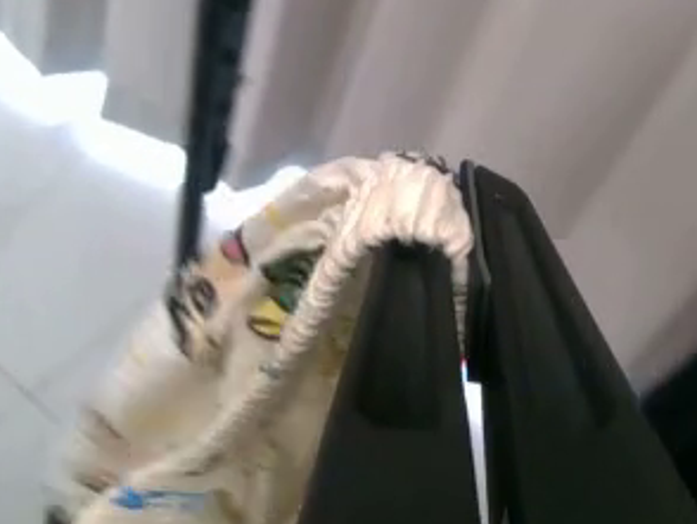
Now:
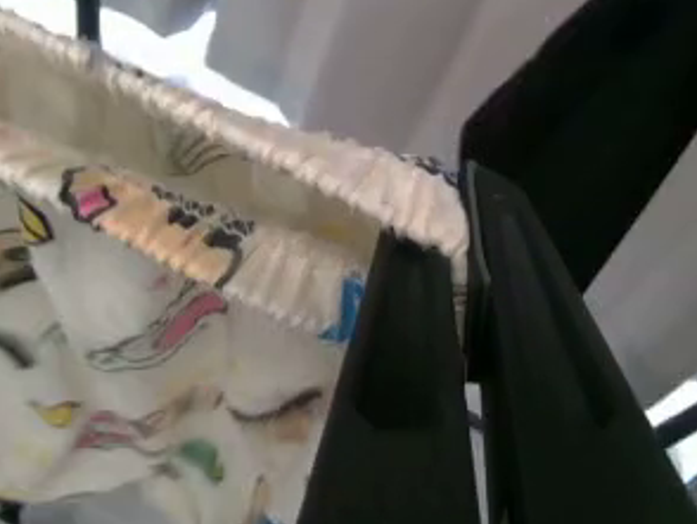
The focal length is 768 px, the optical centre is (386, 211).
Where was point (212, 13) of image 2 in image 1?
[294, 167]
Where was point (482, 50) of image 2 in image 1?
[591, 233]
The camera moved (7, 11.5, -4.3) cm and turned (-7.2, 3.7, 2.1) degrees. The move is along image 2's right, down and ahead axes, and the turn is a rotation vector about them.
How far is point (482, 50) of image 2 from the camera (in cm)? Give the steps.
In image 1: (591, 233)
Lens distortion: small
Without the rotation = (591, 233) rotated by (7.2, -3.7, -2.1) degrees = (538, 130)
Parallax in y = 130 - 50 = 80 px
Pixels from centre = 130 - 211 = -81 px
Depth = (focal length × move down - pixels from centre × move ahead) / parallax = (768 × 11.5 - (-81) × (-4.3)) / 80 = (8832 - 348.3) / 80 = 8483.7 / 80 = 106.0 cm
